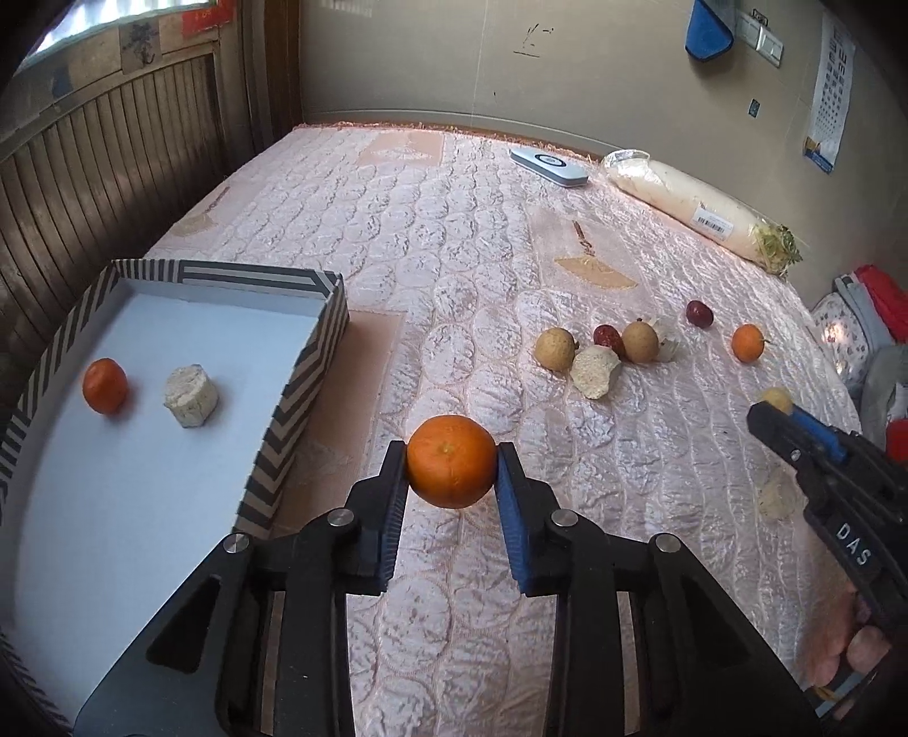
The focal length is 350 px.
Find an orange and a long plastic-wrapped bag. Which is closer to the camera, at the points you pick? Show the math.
Orange: pixel (452, 456), depth: about 10.4 cm
Long plastic-wrapped bag: pixel (726, 221), depth: about 31.7 cm
Depths: 10.4 < 31.7
Answer: orange
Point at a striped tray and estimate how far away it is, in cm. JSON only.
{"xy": [159, 313], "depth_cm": 18.9}
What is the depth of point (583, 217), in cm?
32.0
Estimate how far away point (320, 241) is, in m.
0.249
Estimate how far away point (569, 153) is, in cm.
45.4
